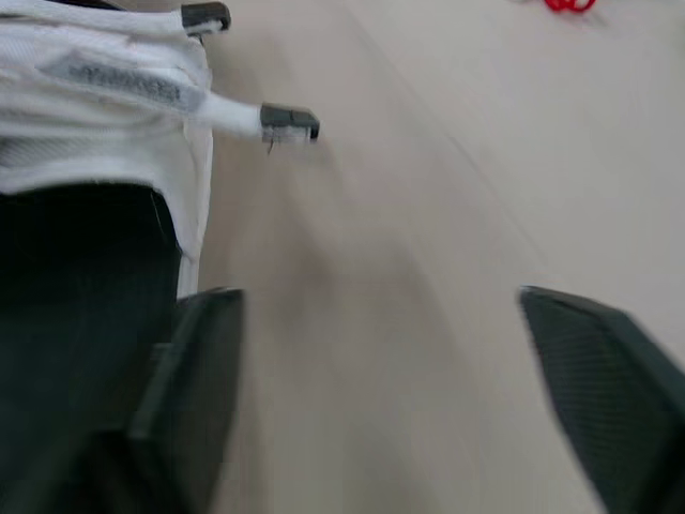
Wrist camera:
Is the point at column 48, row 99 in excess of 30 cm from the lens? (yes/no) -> No
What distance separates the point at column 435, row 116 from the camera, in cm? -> ~23.6 cm
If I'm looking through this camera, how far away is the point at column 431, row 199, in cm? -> ~19.6 cm
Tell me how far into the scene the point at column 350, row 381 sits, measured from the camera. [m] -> ~0.138 m
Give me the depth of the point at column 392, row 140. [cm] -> ~21.6 cm
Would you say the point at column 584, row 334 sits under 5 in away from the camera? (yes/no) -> Yes
